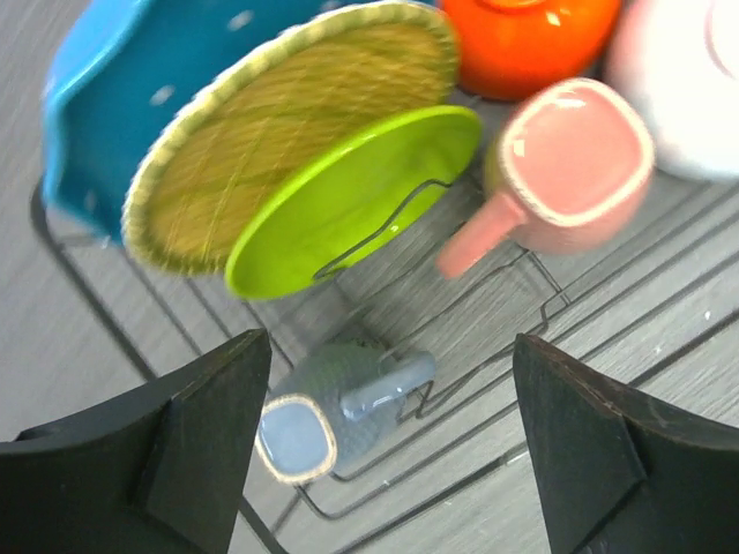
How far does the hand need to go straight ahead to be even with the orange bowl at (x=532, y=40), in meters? About 0.160 meters, forward only.
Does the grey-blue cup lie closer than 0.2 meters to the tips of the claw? yes
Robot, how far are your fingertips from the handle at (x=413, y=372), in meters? I estimate 0.124 meters.
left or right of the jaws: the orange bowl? Right, as far as I can tell.
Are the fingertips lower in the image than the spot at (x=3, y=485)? No.
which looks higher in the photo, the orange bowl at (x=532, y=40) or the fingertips The orange bowl at (x=532, y=40) is higher in the photo.
